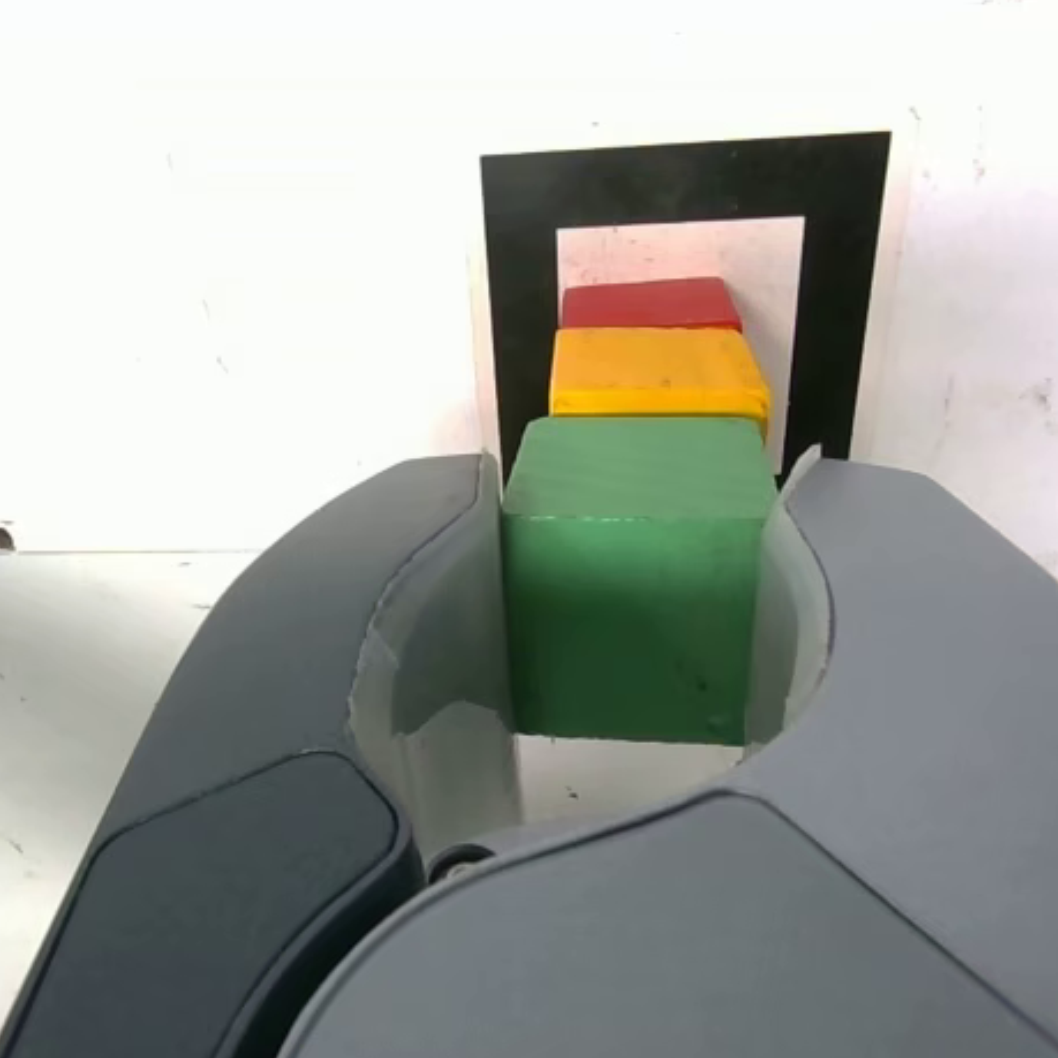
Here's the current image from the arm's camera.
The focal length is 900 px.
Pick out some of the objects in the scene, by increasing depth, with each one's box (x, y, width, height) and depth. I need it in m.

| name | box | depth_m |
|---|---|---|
| yellow block | [551, 330, 219, 103] | 0.168 |
| red block | [560, 277, 182, 55] | 0.212 |

